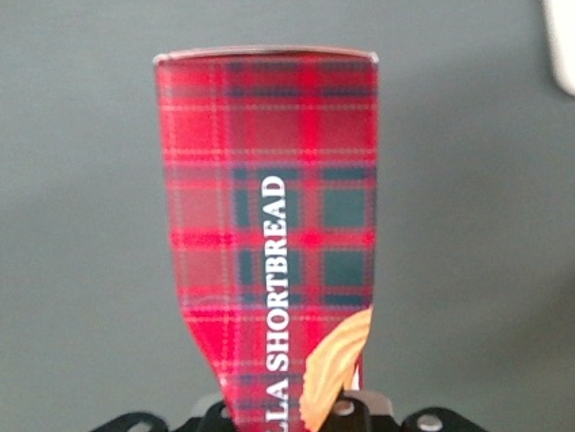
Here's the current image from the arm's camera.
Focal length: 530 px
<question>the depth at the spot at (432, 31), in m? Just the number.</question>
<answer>0.433</answer>
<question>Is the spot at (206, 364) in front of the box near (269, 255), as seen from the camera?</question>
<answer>No.</answer>
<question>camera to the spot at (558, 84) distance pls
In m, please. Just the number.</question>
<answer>0.447</answer>
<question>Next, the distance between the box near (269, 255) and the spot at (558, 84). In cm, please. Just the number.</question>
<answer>44.4</answer>
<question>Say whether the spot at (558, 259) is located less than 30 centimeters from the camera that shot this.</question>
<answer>No.</answer>
